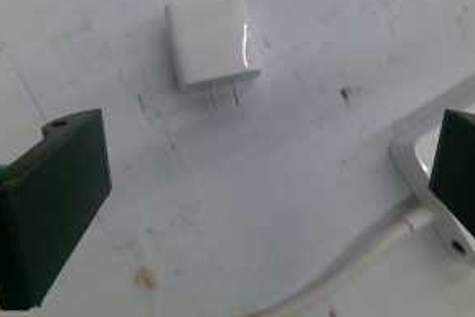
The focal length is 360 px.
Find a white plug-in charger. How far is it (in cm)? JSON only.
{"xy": [215, 52], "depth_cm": 20.0}
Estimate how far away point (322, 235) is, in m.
0.215
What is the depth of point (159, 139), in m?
0.219
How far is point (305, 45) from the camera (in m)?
0.226
